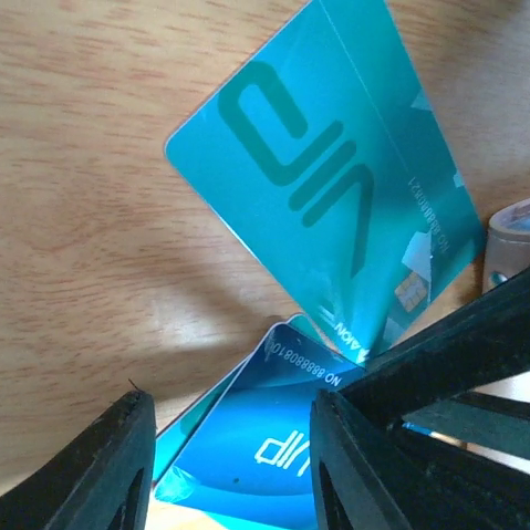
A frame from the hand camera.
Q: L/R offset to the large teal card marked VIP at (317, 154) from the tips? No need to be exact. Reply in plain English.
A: The side offset from the fingertips to the large teal card marked VIP at (317, 154) works out to 18 mm to the right.
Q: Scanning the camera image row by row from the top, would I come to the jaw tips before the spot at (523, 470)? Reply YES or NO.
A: YES.
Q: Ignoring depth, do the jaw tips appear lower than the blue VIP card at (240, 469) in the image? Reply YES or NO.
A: NO.
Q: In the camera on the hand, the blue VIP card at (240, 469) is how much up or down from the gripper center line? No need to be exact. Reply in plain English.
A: From the hand camera's perspective, the blue VIP card at (240, 469) is offset from the gripper centerline by 28 mm down.
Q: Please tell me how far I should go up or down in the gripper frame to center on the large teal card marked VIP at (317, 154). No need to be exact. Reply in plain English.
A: The up/down offset of the large teal card marked VIP at (317, 154) from the tool axis, in the end effector's frame, is 52 mm up.
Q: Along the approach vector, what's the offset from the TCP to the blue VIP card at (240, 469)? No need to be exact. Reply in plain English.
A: Only counting the approach direction, the blue VIP card at (240, 469) is forward of the fingertip plane by 9 mm.
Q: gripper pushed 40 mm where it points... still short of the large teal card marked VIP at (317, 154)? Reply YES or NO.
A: NO
